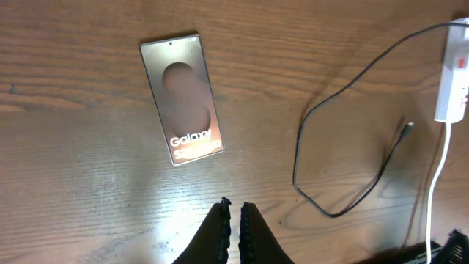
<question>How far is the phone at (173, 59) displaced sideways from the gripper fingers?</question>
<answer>Left 7.9 cm</answer>
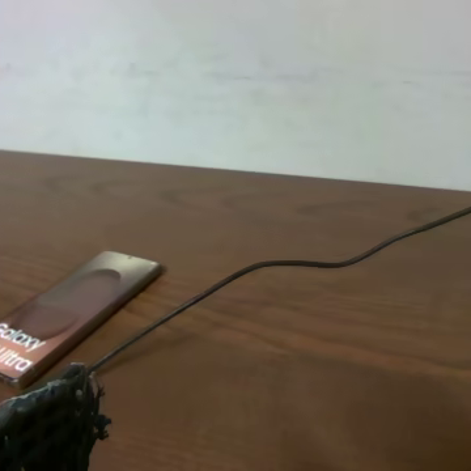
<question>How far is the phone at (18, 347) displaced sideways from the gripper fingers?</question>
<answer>Left 21.1 cm</answer>
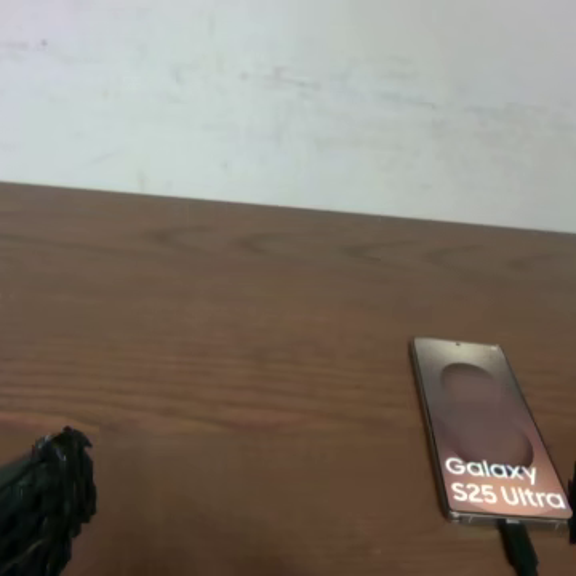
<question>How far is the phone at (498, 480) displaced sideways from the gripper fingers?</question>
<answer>Right 9.8 cm</answer>
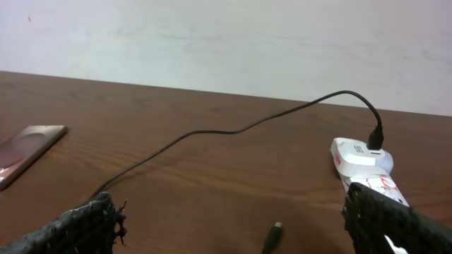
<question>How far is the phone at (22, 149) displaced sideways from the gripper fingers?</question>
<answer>Left 33.8 cm</answer>
